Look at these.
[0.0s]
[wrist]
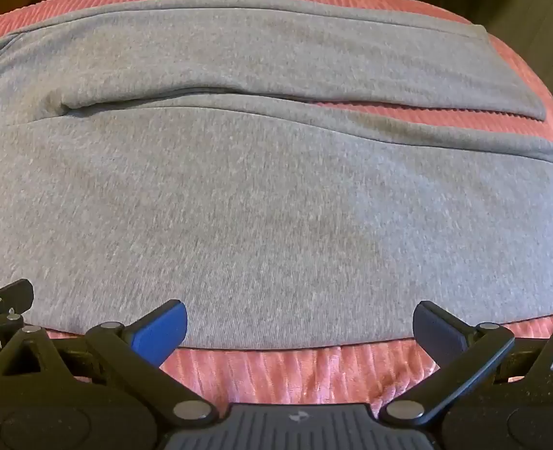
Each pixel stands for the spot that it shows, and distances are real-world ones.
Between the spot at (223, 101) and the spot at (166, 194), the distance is 0.138 m.
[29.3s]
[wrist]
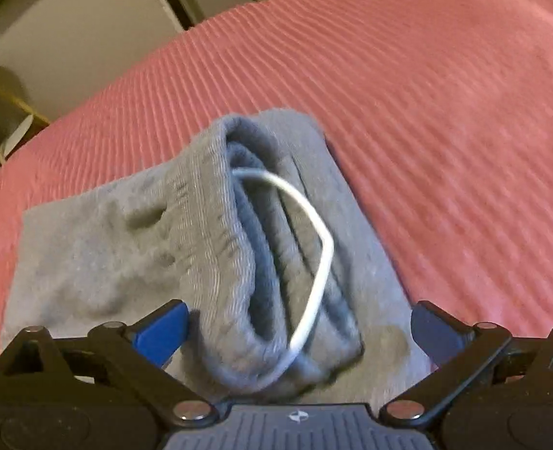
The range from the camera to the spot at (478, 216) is 0.200 m.
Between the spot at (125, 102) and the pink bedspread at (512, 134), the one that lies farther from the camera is the spot at (125, 102).
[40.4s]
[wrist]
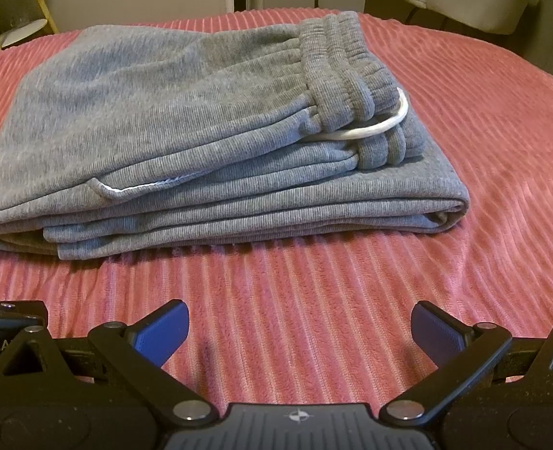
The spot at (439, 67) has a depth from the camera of 0.422 m.
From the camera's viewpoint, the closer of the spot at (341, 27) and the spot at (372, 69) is the spot at (372, 69).
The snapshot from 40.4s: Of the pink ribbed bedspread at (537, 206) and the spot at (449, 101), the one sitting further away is the spot at (449, 101).
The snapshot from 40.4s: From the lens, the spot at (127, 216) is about 0.196 m away.
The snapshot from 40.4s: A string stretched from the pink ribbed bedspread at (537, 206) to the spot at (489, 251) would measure 0.087 m.
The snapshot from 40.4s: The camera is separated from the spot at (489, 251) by 0.216 m.
